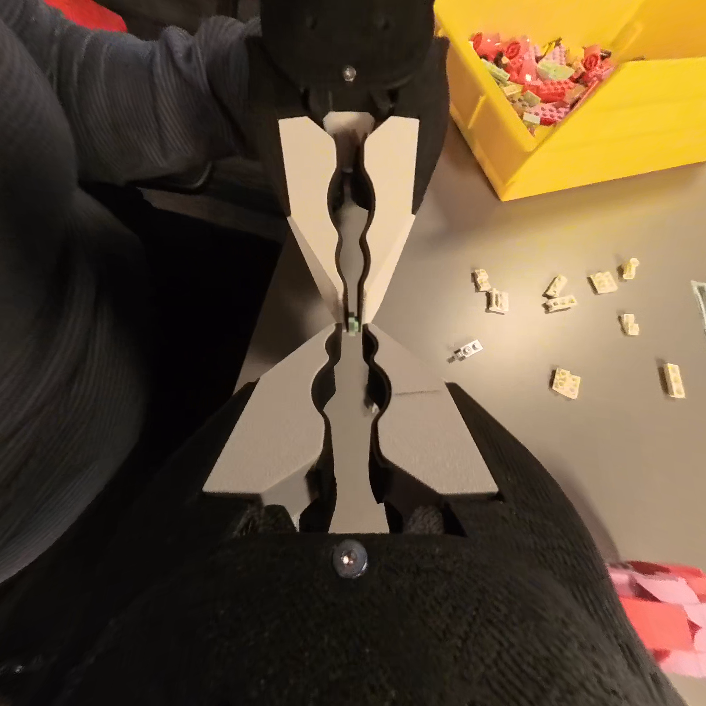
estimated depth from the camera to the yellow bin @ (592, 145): 21.0 centimeters.
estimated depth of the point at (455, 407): 8.6 centimeters.
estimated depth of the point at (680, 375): 21.9 centimeters.
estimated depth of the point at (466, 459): 7.1 centimeters.
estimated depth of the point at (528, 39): 30.4 centimeters.
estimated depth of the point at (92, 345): 18.5 centimeters.
